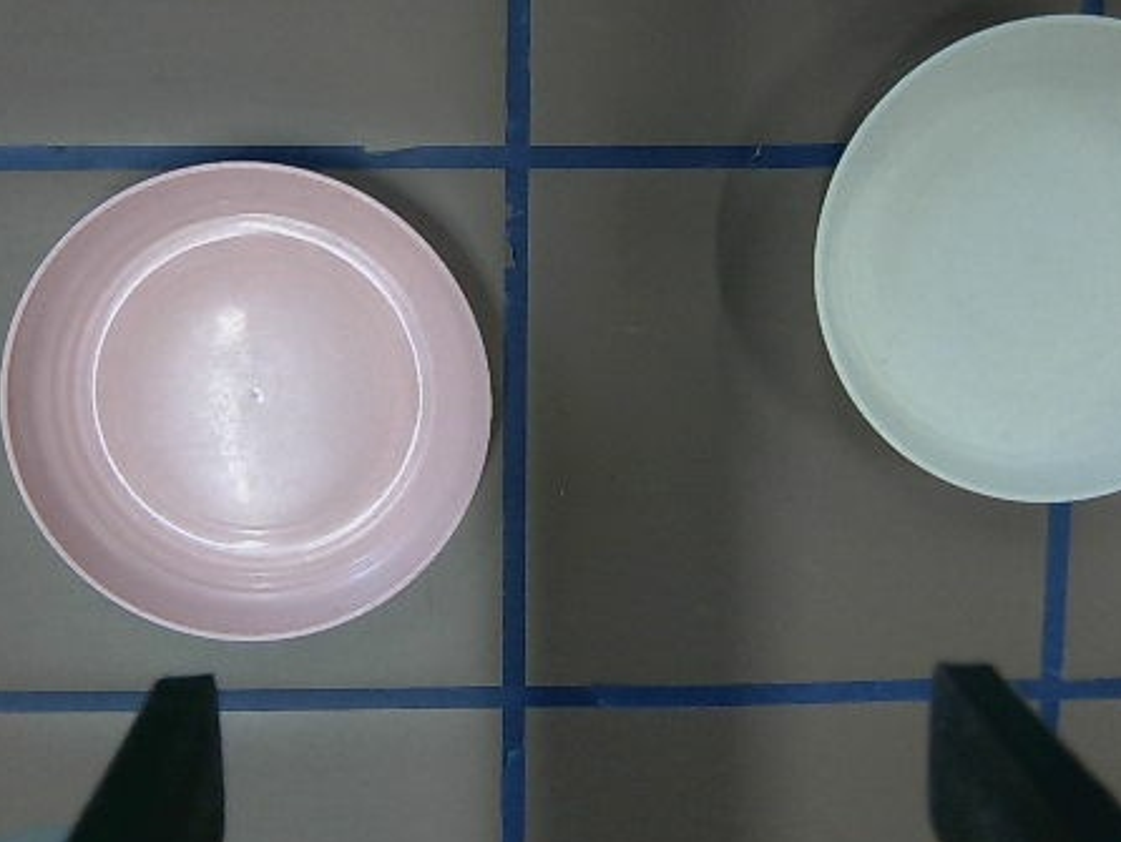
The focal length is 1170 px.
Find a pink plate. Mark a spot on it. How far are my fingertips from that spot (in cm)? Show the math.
Where the fingertips would meet: at (567, 696), depth ≈ 16.0 cm
Pink plate: at (250, 398), depth ≈ 49.9 cm
Ahead = object depth - fingertip depth = 49.9 - 16.0 = 33.9 cm
Right of the fingertips ≈ -10.9 cm
Down from the fingertips ≈ -0.6 cm
Total distance = √(ahead² + right² + down²) = √(33.9² + (-10.9)² + (-0.6)²) = 35.6 cm
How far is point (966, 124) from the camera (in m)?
0.481
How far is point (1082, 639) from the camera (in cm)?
52.0
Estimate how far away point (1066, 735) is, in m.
0.525
